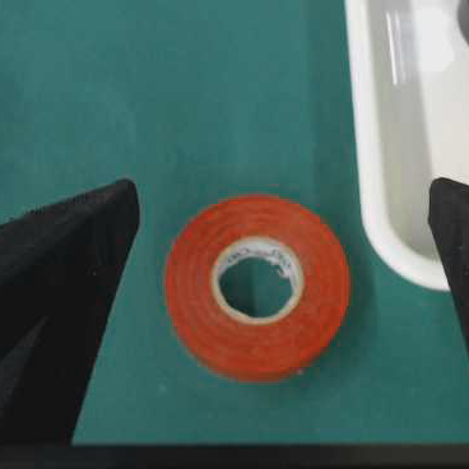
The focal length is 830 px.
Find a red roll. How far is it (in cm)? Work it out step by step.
Location: (246, 348)
Edges: (190, 352), (322, 220)
Span in pixels = sqrt((322 - 190)^2 + (352 - 220)^2) = 187 px
True span: about 7.5 cm
Depth = focal length * true span / span in pixels = 830 * 7.5 / 187 = 33.3 cm
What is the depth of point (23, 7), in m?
0.391
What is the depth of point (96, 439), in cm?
31.0
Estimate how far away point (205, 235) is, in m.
0.332
